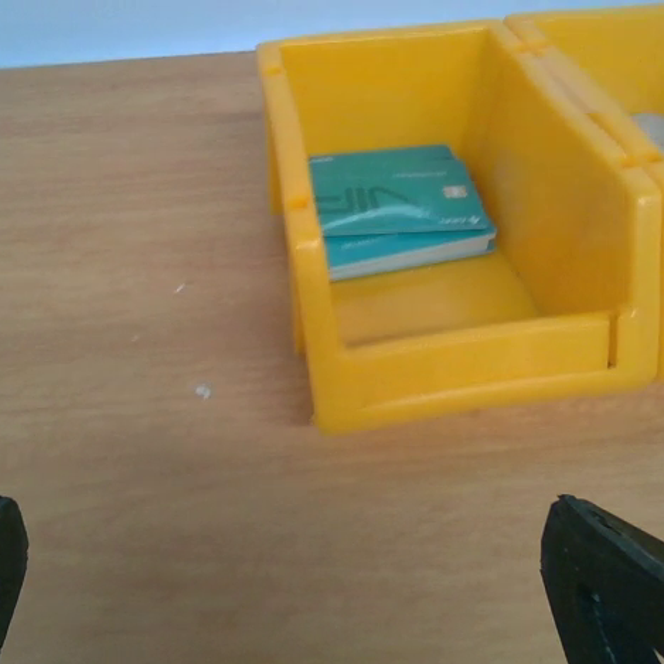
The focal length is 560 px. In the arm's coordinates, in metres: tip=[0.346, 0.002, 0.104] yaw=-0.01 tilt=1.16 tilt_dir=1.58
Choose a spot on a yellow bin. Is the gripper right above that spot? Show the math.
Yellow bin: at (578, 326)
Where the gripper would land: (292, 651)
Error right in the picture ≈ 0.094 m
Error up in the picture ≈ 0.086 m
Picture right, in the arm's axes = (cos(yaw), sin(yaw)) = (cos(-0.01), sin(-0.01)) = (1.000, -0.010)
Picture up, in the arm's axes = (-sin(yaw), cos(yaw)) = (0.010, 1.000)
Move = error right × picture right + error up × picture up = 0.094 × (1.000, -0.010) + 0.086 × (0.010, 1.000) = (0.095, 0.085) m
New position = tip + move = (0.346, 0.002) + (0.095, 0.085) = (0.441, 0.087) m
Distance to move = √(0.095² + 0.085²) = 0.127 m
Lined up (within 0.02 m)? 0.127 ≥ 0.02, so no
